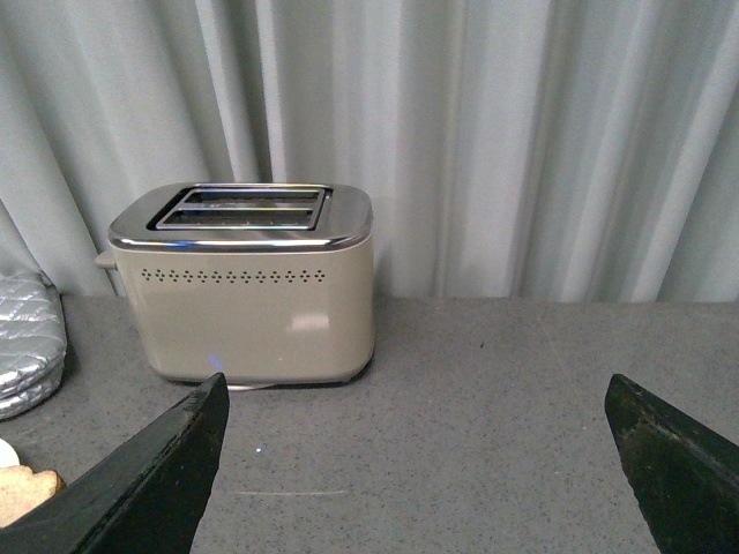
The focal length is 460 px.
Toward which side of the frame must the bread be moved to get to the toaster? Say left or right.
Right.
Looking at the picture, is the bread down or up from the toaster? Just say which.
Down.
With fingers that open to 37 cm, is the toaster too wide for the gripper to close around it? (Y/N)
N.
